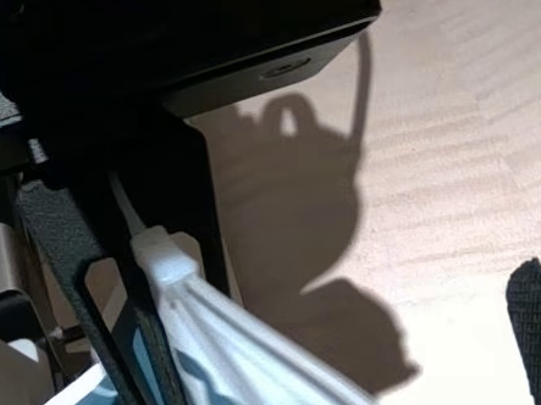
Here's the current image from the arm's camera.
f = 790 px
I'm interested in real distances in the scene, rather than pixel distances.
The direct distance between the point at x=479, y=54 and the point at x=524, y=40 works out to two centimetres.
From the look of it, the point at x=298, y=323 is thirty-five centimetres from the camera.
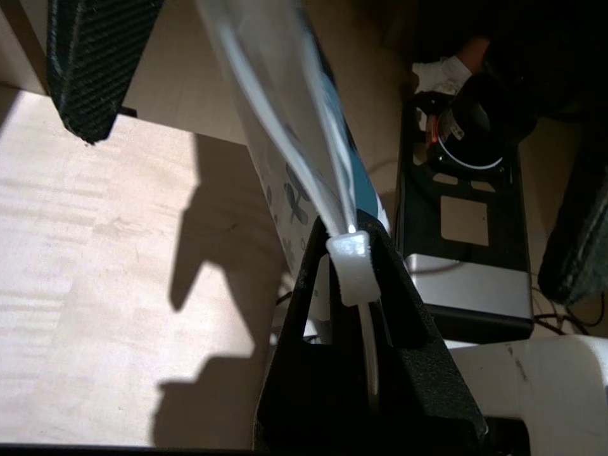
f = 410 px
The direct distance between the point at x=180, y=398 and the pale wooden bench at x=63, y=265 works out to eleven centimetres.
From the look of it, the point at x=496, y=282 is forty-three centimetres from the camera.
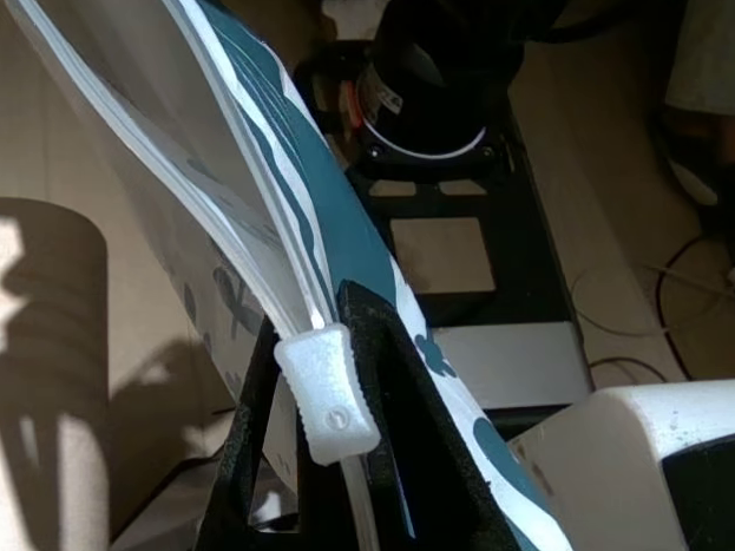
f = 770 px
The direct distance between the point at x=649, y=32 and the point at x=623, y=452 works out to one hundred seventy-nine centimetres.
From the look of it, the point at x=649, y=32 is one hundred eighty centimetres from the camera.
